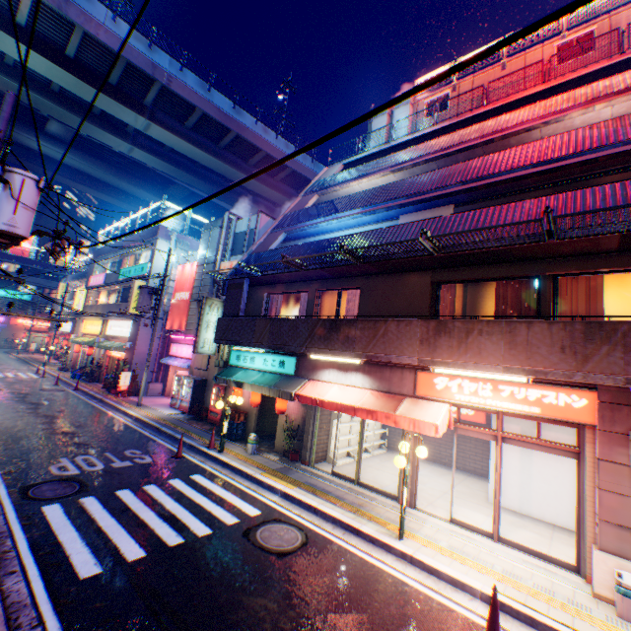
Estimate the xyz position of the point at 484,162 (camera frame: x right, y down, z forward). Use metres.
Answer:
(6.01, -5.45, 11.21)

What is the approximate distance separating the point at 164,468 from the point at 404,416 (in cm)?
806

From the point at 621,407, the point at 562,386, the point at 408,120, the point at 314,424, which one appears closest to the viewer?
the point at 621,407

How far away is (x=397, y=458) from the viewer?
7.43m

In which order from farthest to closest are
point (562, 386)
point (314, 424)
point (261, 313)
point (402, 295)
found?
point (261, 313), point (314, 424), point (402, 295), point (562, 386)

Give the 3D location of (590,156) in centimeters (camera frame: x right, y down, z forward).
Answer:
(756, -438, 869)

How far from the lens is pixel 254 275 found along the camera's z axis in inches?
539

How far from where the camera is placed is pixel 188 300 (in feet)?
73.7

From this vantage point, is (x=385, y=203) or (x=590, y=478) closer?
(x=590, y=478)

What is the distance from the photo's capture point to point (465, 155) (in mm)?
13812

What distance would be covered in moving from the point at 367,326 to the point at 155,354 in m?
19.8

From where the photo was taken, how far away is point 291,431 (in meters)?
12.5

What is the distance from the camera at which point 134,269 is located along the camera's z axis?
84.2 feet

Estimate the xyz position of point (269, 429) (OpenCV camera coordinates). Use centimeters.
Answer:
(-236, 586, 1623)

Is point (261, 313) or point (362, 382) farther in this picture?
point (261, 313)

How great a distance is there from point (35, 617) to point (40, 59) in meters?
33.5

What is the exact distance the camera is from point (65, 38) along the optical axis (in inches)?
899

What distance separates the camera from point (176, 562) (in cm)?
606

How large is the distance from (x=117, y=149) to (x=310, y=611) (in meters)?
40.7

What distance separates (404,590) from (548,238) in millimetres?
8037

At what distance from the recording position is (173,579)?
562 cm

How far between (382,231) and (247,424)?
34.3ft

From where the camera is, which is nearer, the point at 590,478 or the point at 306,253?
the point at 590,478
